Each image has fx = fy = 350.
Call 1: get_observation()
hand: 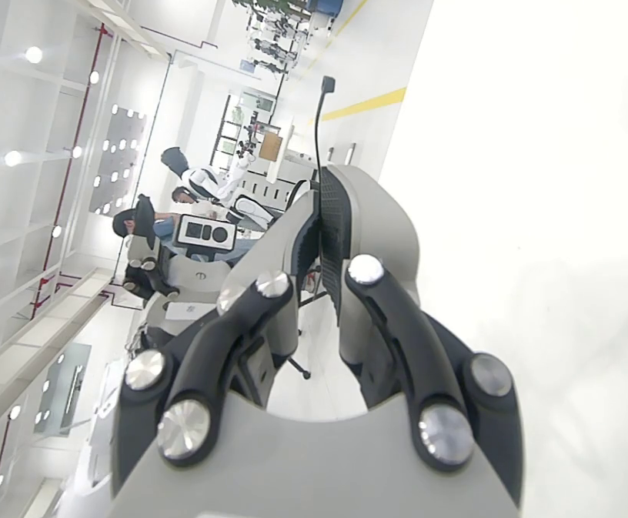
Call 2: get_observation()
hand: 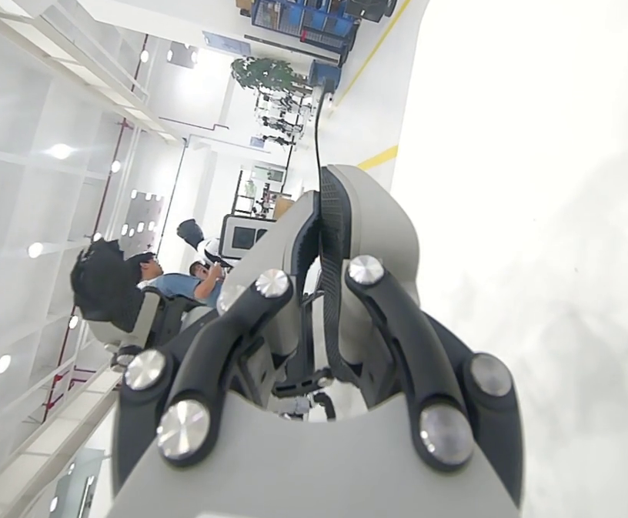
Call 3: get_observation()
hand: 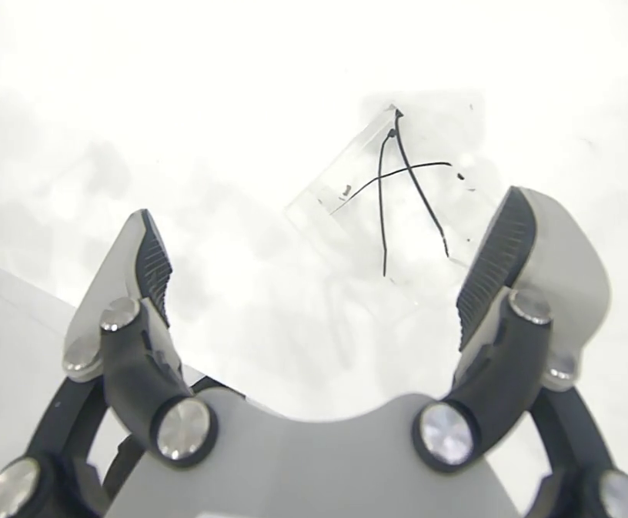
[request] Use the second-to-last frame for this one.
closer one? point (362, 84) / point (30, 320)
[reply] point (362, 84)
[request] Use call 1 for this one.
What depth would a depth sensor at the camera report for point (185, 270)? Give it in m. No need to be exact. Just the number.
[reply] 0.3
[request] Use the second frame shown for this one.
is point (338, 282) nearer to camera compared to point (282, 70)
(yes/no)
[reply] Yes
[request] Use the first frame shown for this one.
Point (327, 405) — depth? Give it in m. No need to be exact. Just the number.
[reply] 2.3
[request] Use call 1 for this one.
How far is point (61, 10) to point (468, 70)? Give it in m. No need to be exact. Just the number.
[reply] 7.1
